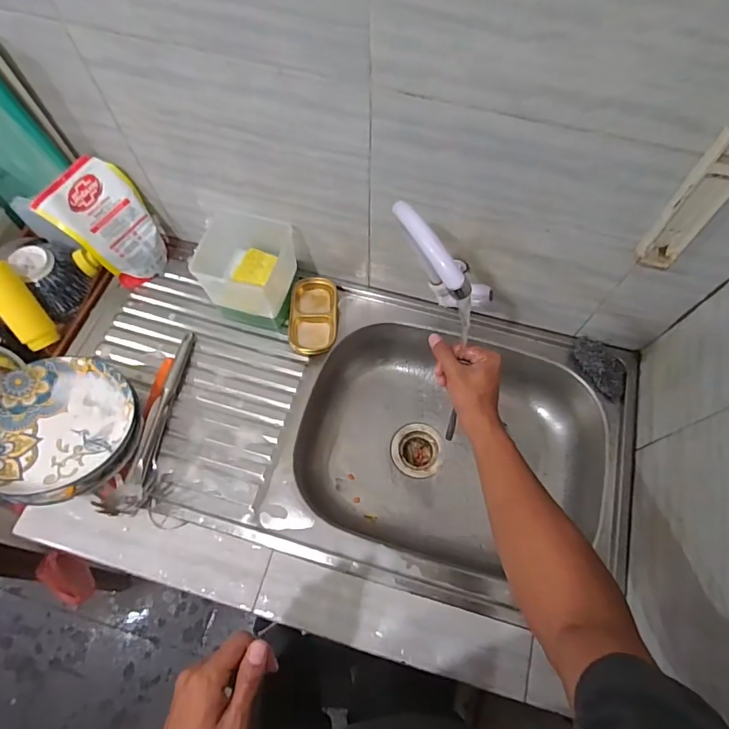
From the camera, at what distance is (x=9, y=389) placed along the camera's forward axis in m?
0.712

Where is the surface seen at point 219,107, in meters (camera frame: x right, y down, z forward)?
(-0.198, -0.351, 0.632)

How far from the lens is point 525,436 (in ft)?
2.988

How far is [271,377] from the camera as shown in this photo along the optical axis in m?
0.813

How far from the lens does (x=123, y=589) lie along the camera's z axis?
136.2cm

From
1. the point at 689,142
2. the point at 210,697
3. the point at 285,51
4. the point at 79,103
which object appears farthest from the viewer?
the point at 79,103

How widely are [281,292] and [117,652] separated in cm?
120.3

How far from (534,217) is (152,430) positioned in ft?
2.206

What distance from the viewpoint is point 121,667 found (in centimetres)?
127.8

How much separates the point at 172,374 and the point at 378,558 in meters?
0.459

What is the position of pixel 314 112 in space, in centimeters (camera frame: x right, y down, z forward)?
(-6.4, -32.4, 59.0)

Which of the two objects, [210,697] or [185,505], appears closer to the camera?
[210,697]

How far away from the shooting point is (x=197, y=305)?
881mm

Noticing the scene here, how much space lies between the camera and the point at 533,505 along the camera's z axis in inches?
19.07

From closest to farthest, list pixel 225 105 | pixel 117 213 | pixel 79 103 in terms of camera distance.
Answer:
pixel 225 105 < pixel 79 103 < pixel 117 213

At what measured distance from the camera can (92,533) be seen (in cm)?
69.7

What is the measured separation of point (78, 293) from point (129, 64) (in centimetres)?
45.2

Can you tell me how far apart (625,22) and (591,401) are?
56.9 centimetres

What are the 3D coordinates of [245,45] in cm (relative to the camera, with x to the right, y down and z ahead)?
(-14.0, -37.5, 54.4)

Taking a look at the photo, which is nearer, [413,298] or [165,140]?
[165,140]

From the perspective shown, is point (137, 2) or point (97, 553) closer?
point (137, 2)

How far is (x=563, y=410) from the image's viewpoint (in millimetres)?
852

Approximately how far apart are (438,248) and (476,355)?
0.177m
